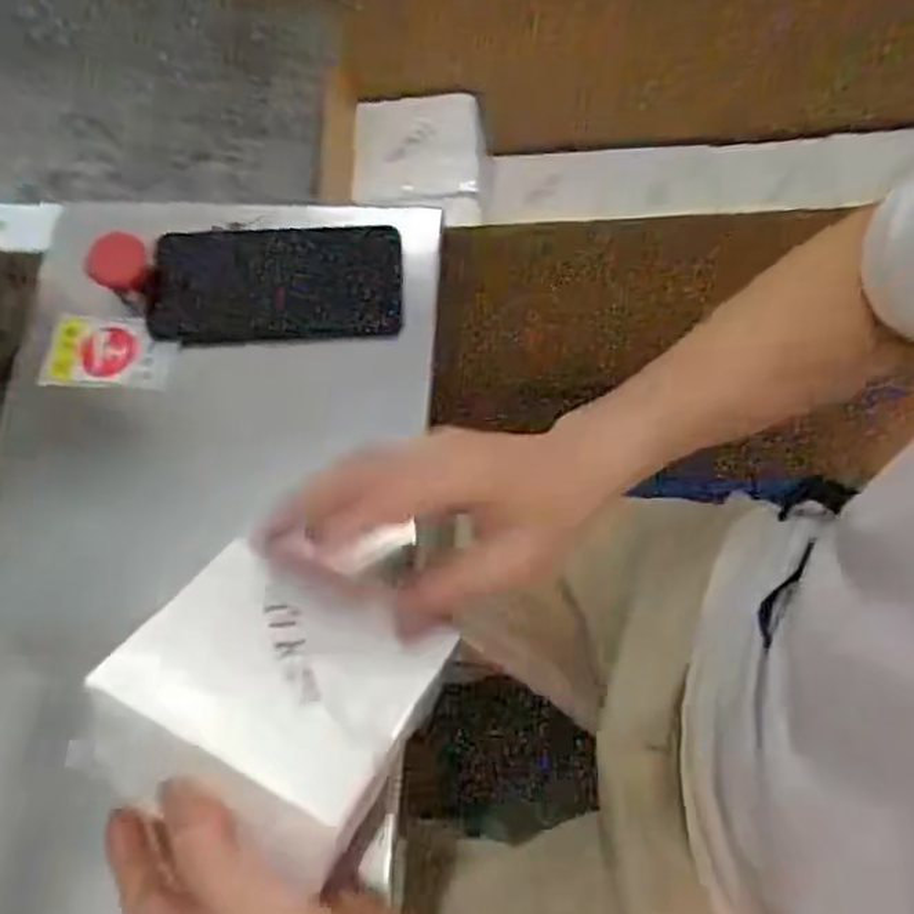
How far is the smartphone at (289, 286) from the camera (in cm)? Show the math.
Edge pixels: (147, 289), (403, 283)
Real size parallel to the image plane ≈ 17.7 cm
Size in pixels = √((403 - 147)² + (289 - 283)²) = 256 px
Focal length ≈ 830 px
Distance = focal length · real size / size in pixels = 830 · 17.7 / 256 = 57.4 cm
